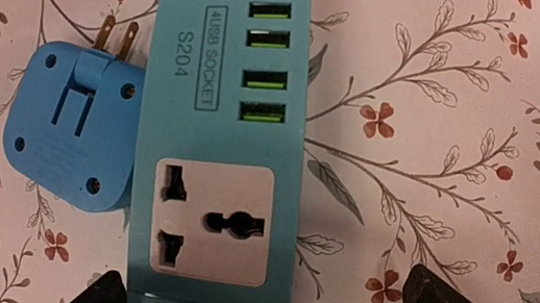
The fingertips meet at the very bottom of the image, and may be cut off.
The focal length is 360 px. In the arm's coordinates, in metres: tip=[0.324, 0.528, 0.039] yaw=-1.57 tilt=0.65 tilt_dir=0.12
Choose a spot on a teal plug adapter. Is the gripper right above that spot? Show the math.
Teal plug adapter: pixel (215, 199)
Going straight down, the gripper lands at: (264, 291)
Gap right in the image ≈ -0.012 m
Gap up in the image ≈ 0.028 m
Image right, in the arm's axes = (cos(yaw), sin(yaw)) = (cos(-1.57), sin(-1.57)) = (0.001, -1.000)
Image up, in the arm's axes = (-sin(yaw), cos(yaw)) = (1.000, 0.001)
Move = gap right × image right + gap up × image up = -0.012 × (0.001, -1.000) + 0.028 × (1.000, 0.001) = (0.028, 0.012) m
New position = tip + move = (0.324, 0.528) + (0.028, 0.012) = (0.352, 0.540) m
Distance to move = √(0.028² + 0.012²) = 0.030 m
Lined up (within 0.02 m)? 0.030 ≥ 0.02, so no
